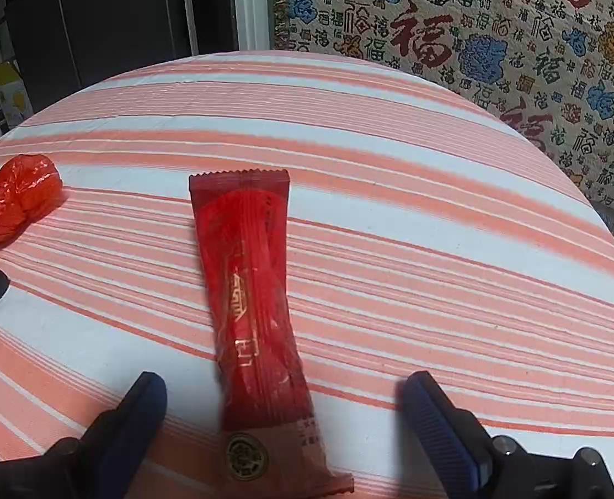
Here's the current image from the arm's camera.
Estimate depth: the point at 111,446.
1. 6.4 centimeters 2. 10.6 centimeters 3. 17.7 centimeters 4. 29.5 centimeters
1

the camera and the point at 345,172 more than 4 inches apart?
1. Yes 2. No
1

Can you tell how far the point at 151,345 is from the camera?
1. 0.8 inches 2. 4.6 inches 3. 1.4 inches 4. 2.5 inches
2

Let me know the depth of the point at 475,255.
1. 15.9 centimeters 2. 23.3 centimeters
1

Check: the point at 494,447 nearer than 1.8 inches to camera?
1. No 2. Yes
1

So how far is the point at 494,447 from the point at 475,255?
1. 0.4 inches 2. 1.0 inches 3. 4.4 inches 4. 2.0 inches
3

